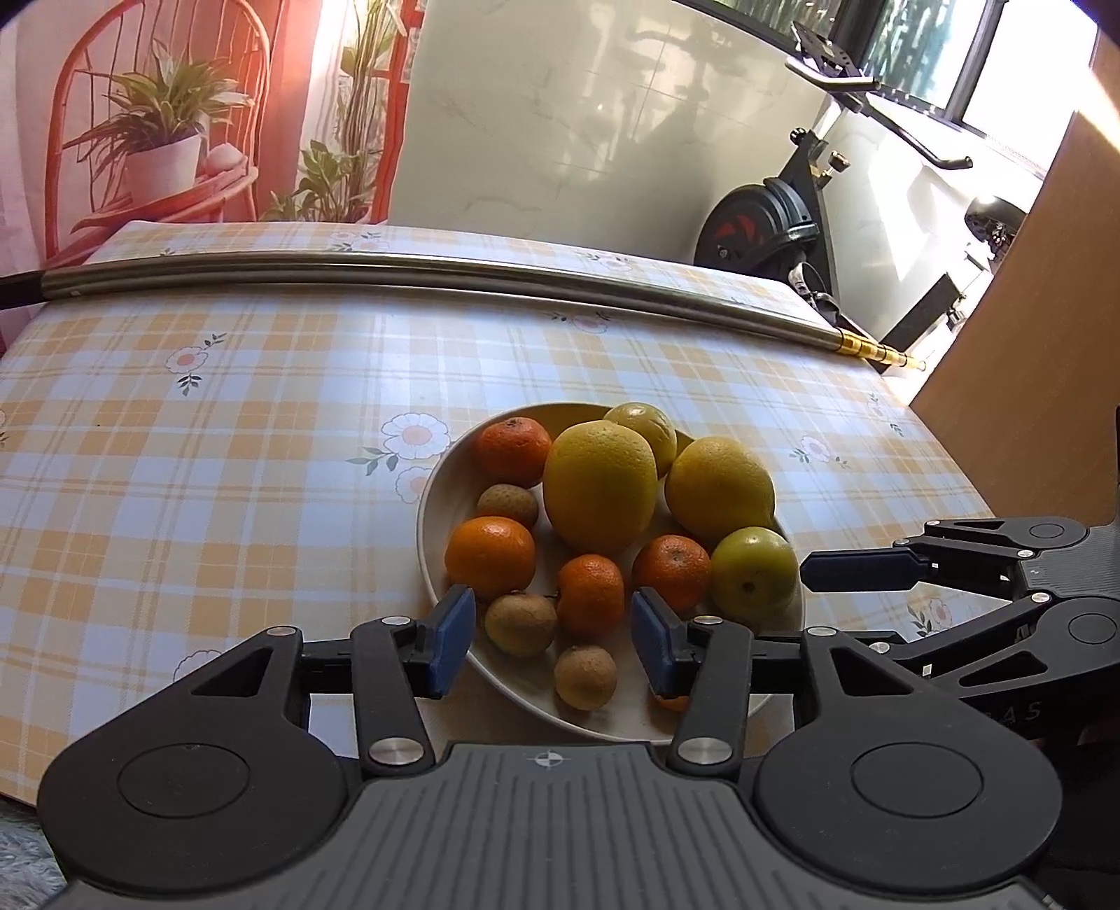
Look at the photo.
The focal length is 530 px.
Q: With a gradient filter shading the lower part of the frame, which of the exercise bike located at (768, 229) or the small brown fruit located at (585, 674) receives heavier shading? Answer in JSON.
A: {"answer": "the small brown fruit"}
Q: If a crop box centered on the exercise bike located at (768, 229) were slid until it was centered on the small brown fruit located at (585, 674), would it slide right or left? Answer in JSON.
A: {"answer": "left"}
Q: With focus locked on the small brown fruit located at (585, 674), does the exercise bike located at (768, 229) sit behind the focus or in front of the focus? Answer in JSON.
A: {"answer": "behind the focus"}
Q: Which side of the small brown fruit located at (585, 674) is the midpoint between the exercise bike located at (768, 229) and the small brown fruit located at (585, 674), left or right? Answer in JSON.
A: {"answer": "right"}
